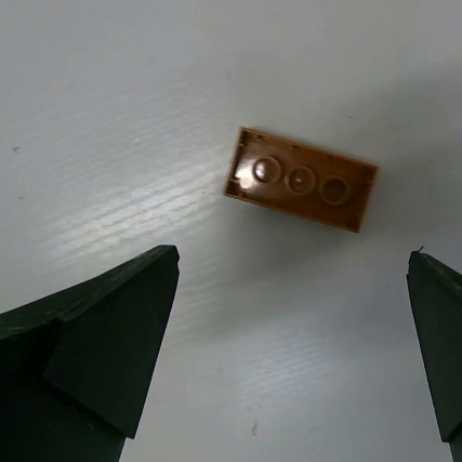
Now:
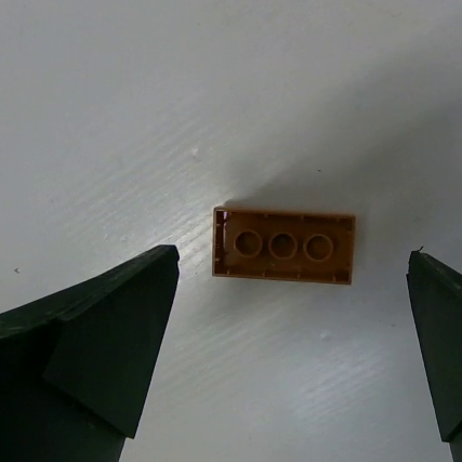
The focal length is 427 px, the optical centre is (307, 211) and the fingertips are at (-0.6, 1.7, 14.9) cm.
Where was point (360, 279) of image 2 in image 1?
[369, 234]
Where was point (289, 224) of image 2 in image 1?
[311, 160]
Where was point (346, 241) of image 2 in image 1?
[363, 190]
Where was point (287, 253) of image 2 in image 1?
[303, 189]
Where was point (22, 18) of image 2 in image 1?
out of view
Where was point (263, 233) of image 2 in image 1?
[284, 163]
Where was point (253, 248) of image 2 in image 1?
[270, 176]
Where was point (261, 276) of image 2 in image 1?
[273, 206]
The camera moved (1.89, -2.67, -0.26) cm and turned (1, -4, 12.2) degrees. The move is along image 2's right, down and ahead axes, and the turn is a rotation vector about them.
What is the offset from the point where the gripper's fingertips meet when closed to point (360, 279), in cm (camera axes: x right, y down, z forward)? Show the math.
In image 1: (369, 234)
Lens distortion: small
Corrected for the turn = (369, 234) rotated by (-1, 4, -12.2) degrees = (404, 225)
Disparity in y = 225 - 279 = -54 px
Pixels from centre = 225 - 211 = 14 px
Depth = (focal length * move down - pixels from centre * move ahead) / disparity = (427 * (-2.67) - 14 * (-0.26)) / (-54) = (-1140.09 - (-3.64)) / (-54) = -1136.45 / (-54) = 21.0 cm
Right of the camera = (x - centre x) * depth / focal length = (360 - 307) * 21.0 / 427 = 2.6 cm
Down from the camera = (y - centre y) * depth / focal length = (279 - 211) * 21.0 / 427 = 3.3 cm
Offset = (right, down, depth) - fingertips = (2.6, 3.3, 21.0) - (-0.6, 1.7, 14.9) = (3.2, 1.6, 6.1) cm
Between the fingers? no
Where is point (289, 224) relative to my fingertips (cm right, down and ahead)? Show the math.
In image 1: (311, 160)
Lens distortion: small
Corrected for the turn = (311, 160) rotated by (-1, 4, -12.2) degrees = (331, 165)
Disparity in y = 165 - 224 = -59 px
Pixels from centre = 165 - 211 = -46 px
Depth = (focal length * move down - pixels from centre * move ahead) / disparity = (427 * (-2.67) - (-46) * (-0.26)) / (-59) = (-1140.09 - 11.96) / (-59) = -1152.05 / (-59) = 19.5 cm
Right of the camera = (x - centre x) * depth / focal length = (289 - 307) * 19.5 / 427 = -0.8 cm
Down from the camera = (y - centre y) * depth / focal length = (224 - 211) * 19.5 / 427 = 0.6 cm
Offset = (right, down, depth) - fingertips = (-0.8, 0.6, 19.5) - (-0.6, 1.7, 14.9) = (-0.2, -1.1, 4.6) cm
Between the fingers? no
